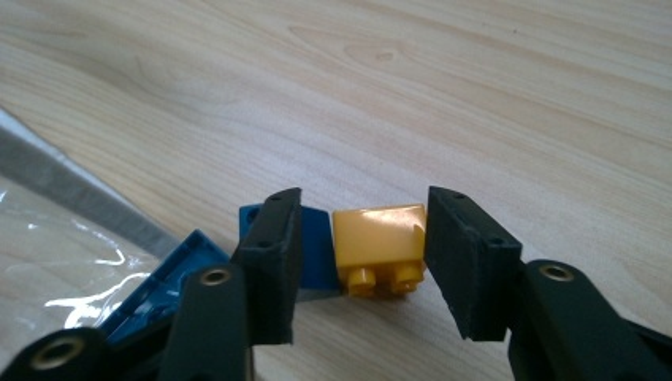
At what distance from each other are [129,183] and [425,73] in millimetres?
160

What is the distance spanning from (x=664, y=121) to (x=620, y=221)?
2.46 inches

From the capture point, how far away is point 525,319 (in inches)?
2.63

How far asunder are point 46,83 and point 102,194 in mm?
95

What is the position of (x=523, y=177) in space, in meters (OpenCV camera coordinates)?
(0.084, -0.006, 0.153)

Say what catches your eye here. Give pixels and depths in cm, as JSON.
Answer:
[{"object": "yellow brick", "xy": [379, 238], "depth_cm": 9.5}, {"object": "blue brick", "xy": [317, 246], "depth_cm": 10.3}]

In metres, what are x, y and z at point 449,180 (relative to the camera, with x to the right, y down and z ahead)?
(0.051, -0.005, 0.155)

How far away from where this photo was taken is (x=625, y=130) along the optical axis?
0.161m

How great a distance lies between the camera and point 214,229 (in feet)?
0.495

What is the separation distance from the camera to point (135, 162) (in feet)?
0.557

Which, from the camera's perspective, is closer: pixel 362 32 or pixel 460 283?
pixel 460 283

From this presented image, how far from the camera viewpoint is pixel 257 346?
128mm

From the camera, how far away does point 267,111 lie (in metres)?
0.179

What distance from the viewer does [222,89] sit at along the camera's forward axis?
0.617ft

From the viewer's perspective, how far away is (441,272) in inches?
3.41

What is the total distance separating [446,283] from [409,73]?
13.3 centimetres

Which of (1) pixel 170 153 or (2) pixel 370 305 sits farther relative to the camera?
(1) pixel 170 153

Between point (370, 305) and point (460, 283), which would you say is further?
point (370, 305)
